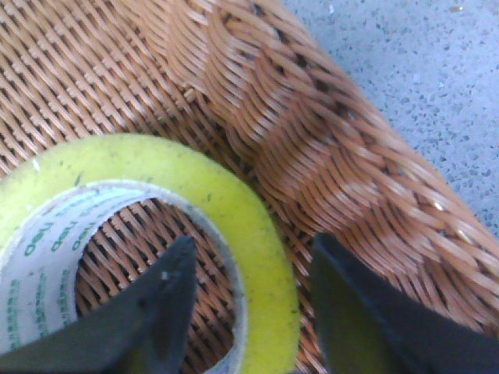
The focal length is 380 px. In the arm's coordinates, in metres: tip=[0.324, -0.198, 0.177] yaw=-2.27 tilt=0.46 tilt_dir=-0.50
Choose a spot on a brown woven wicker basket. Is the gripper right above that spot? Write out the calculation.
Brown woven wicker basket: at (228, 78)
Going straight down, the gripper lands at: (248, 280)
Offset right in the image ≈ -0.011 m
Offset up in the image ≈ 0.069 m
Image right, in the arm's axes = (cos(yaw), sin(yaw)) = (cos(-2.27), sin(-2.27)) = (-0.644, -0.765)
Image up, in the arm's axes = (-sin(yaw), cos(yaw)) = (0.765, -0.644)
Move = offset right × image right + offset up × image up = -0.011 × (-0.644, -0.765) + 0.069 × (0.765, -0.644) = (0.060, -0.036) m
Target = tip + move = (0.324, -0.198) + (0.060, -0.036) = (0.384, -0.234) m
Distance to move = √(0.060² + (-0.036)²) = 0.070 m
Lined up (within 0.02 m)? 0.070 ≥ 0.02, so no
